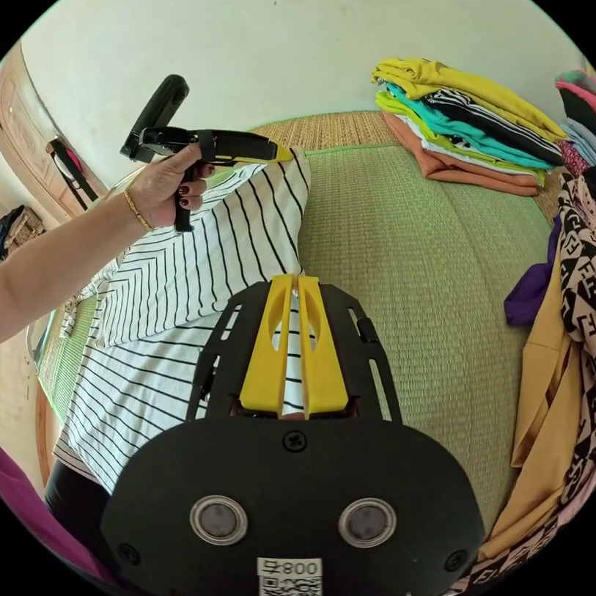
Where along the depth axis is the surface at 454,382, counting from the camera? 149 millimetres.
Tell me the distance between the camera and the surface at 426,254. 211 millimetres.
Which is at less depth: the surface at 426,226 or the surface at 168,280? The surface at 426,226.
